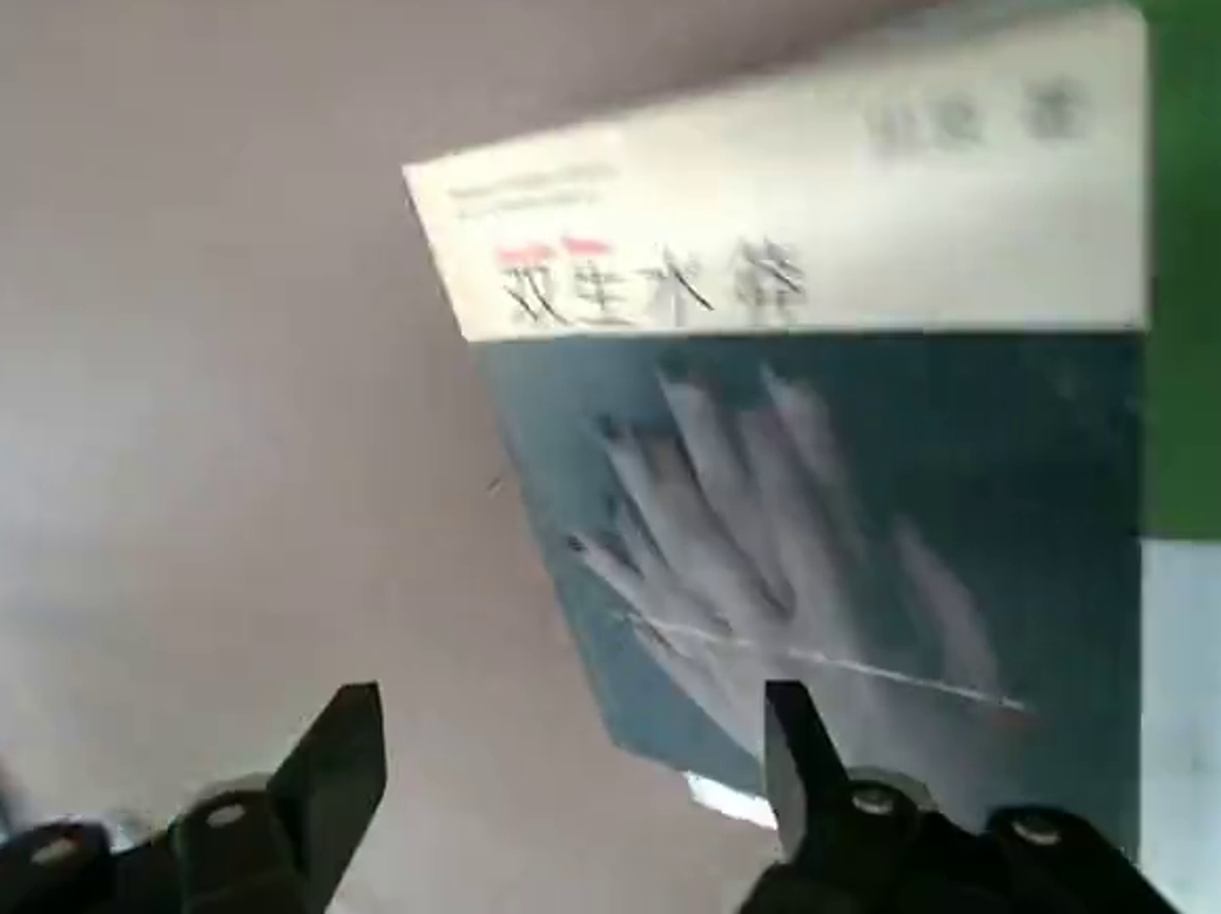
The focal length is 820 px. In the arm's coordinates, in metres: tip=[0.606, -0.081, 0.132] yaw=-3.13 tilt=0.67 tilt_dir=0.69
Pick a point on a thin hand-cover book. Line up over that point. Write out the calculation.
Thin hand-cover book: at (852, 518)
Where the gripper would land: (739, 504)
Offset right in the picture ≈ 0.029 m
Offset up in the picture ≈ 0.008 m
Picture right, in the arm's axes = (cos(yaw), sin(yaw)) = (cos(-3.13), sin(-3.13)) = (-1.000, -0.012)
Picture up, in the arm's axes = (-sin(yaw), cos(yaw)) = (0.012, -1.000)
Move = offset right × picture right + offset up × picture up = 0.029 × (-1.000, -0.012) + 0.008 × (0.012, -1.000) = (-0.029, -0.008) m
Target = tip + move = (0.606, -0.081) + (-0.029, -0.008) = (0.577, -0.089) m
Length of the move = √((-0.029)² + (-0.008)²) = 0.030 m
Lined up before moving (within 0.02 m)? 0.030 ≥ 0.02, so no
